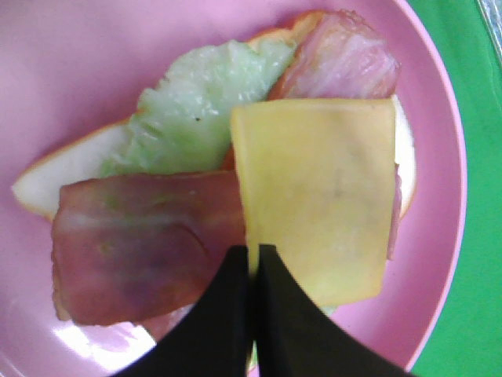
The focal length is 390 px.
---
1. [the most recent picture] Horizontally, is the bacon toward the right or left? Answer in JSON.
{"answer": "left"}
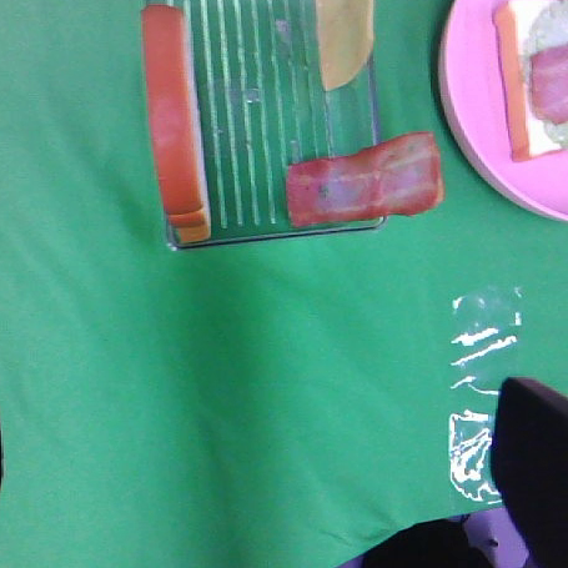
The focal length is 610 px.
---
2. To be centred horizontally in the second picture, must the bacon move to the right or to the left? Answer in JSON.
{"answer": "left"}
